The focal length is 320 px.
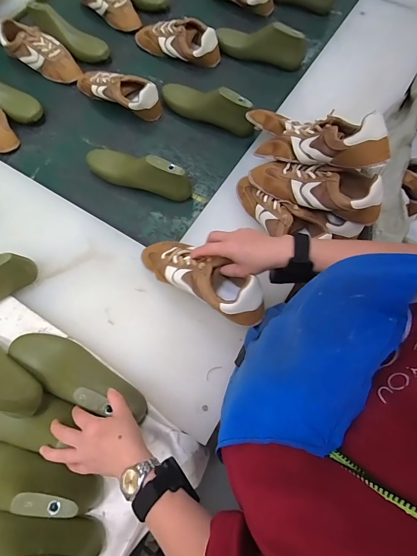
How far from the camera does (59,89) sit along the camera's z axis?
873 mm

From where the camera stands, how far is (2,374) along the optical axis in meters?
0.484

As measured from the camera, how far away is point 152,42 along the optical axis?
90.2 cm

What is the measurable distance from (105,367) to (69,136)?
2.032 ft

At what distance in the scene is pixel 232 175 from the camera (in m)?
0.708

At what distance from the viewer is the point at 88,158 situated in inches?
29.28

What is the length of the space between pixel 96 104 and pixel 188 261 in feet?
2.026

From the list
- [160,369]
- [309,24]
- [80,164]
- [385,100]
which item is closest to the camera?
[160,369]

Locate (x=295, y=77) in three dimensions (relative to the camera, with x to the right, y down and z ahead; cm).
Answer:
(24.8, -57.0, 89.9)

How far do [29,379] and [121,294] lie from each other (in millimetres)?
208

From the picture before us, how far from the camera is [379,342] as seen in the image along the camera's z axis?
8.15 inches

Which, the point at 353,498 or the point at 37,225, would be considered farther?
the point at 37,225

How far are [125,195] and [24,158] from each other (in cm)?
29.0

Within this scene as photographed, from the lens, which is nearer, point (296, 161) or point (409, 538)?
point (409, 538)

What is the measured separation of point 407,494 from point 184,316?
0.481 m

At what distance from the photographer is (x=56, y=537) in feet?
1.422

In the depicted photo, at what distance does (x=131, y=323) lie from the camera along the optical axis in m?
0.600

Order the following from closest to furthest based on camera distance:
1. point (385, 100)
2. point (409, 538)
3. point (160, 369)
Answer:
1. point (409, 538)
2. point (160, 369)
3. point (385, 100)

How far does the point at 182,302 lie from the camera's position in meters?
0.615

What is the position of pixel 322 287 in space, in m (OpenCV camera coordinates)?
(0.105, 0.008, 0.292)

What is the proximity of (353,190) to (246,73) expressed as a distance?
55.2cm

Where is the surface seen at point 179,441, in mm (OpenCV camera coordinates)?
(-47, 265, 513)

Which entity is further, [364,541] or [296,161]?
[296,161]
